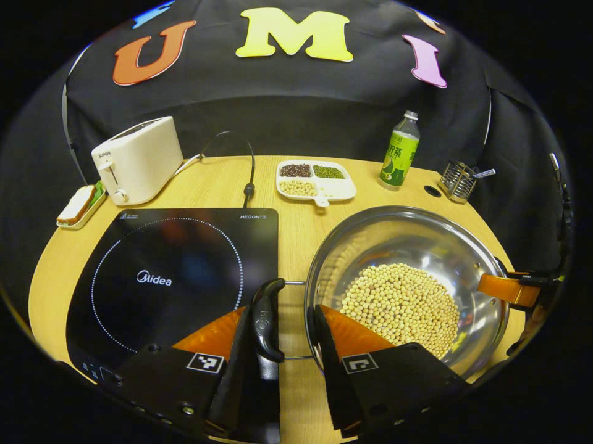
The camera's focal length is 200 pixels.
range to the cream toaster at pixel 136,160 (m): 0.246
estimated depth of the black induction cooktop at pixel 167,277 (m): 0.161
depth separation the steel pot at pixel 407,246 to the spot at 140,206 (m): 0.062
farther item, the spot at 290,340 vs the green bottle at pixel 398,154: green bottle at pixel 398,154
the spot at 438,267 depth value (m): 0.224
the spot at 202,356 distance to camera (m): 0.062
